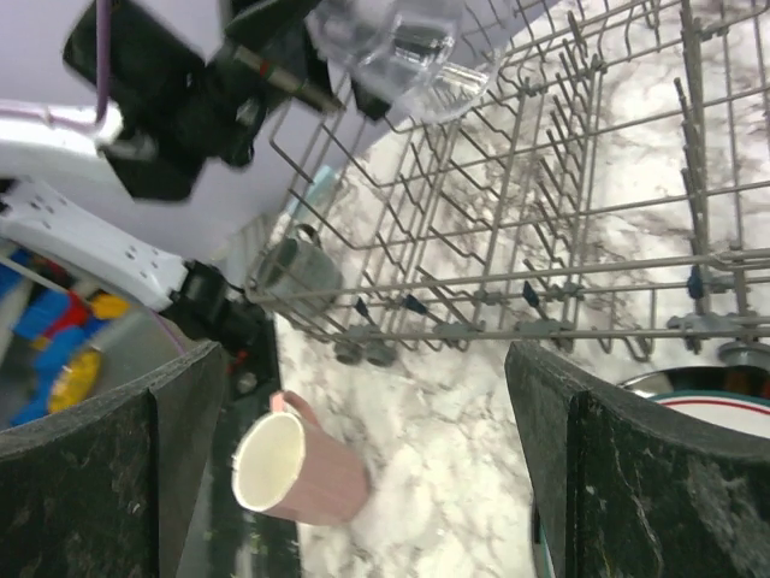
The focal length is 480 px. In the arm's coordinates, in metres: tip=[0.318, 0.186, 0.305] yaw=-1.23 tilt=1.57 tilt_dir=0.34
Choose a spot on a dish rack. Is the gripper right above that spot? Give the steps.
Dish rack: at (522, 219)
Where the gripper would land: (582, 532)
Offset right in the picture ≈ 0.022 m (measured parallel to the ground, though from here the point appears left of the landing spot)
Offset up in the picture ≈ 0.320 m
Picture right, in the arm's axes = (cos(yaw), sin(yaw)) = (cos(-1.23), sin(-1.23)) = (0.334, -0.942)
Picture up, in the arm's axes = (-sin(yaw), cos(yaw)) = (0.942, 0.334)
Move = offset right × picture right + offset up × picture up = 0.022 × (0.334, -0.942) + 0.320 × (0.942, 0.334) = (0.309, 0.086) m
New position = tip + move = (0.318, 0.186) + (0.309, 0.086) = (0.627, 0.272) m
Length of the move = √(0.309² + 0.086²) = 0.321 m
Lined up (within 0.02 m)? 0.321 ≥ 0.02, so no
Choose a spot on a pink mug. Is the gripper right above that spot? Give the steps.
Pink mug: at (297, 475)
Where the gripper would land: (582, 532)
Offset right in the picture ≈ -0.187 m
Offset up in the picture ≈ 0.047 m
Picture right, in the arm's axes = (cos(yaw), sin(yaw)) = (cos(-1.23), sin(-1.23)) = (0.334, -0.942)
Picture up, in the arm's axes = (-sin(yaw), cos(yaw)) = (0.942, 0.334)
Move = offset right × picture right + offset up × picture up = -0.187 × (0.334, -0.942) + 0.047 × (0.942, 0.334) = (-0.018, 0.192) m
New position = tip + move = (0.318, 0.186) + (-0.018, 0.192) = (0.300, 0.378) m
Length of the move = √((-0.018)² + 0.192²) = 0.193 m
Lined up (within 0.02 m)? 0.193 ≥ 0.02, so no
